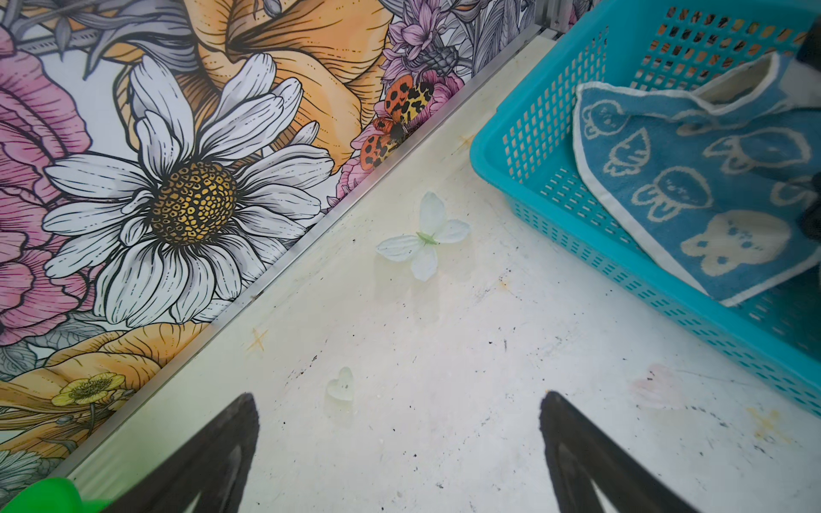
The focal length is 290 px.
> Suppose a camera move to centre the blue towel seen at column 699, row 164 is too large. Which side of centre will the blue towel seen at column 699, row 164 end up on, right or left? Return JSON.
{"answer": "left"}
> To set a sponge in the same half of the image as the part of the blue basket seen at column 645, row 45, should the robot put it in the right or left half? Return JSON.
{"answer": "right"}
